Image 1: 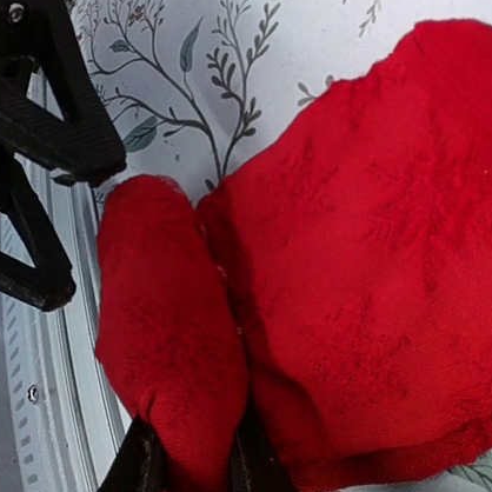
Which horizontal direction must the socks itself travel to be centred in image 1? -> right
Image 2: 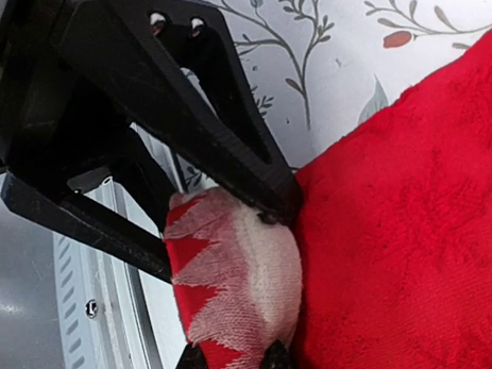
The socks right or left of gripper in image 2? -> right
